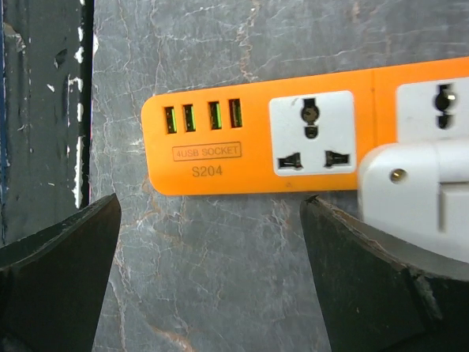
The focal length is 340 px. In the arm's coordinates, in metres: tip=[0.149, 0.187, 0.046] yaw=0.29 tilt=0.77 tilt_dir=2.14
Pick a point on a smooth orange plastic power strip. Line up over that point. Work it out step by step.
Smooth orange plastic power strip: pixel (206, 161)
Spot straight below the gripper: (215, 195)
Offset right in the picture ≈ -0.005 m
Offset up in the picture ≈ 0.016 m
Picture right, in the arm's axes = (cos(yaw), sin(yaw)) = (cos(0.29), sin(0.29)) = (0.958, 0.286)
Picture up, in the arm's axes = (-sin(yaw), cos(yaw)) = (-0.286, 0.958)
Move = offset right × picture right + offset up × picture up = -0.005 × (0.958, 0.286) + 0.016 × (-0.286, 0.958) = (-0.009, 0.014) m
Goal = tip + move = (0.149, 0.187) + (-0.009, 0.014) = (0.140, 0.201) m
Length of the move = √((-0.009)² + 0.014²) = 0.017 m
Already lined up (within 0.02 m)? 0.017 < 0.02, so yes
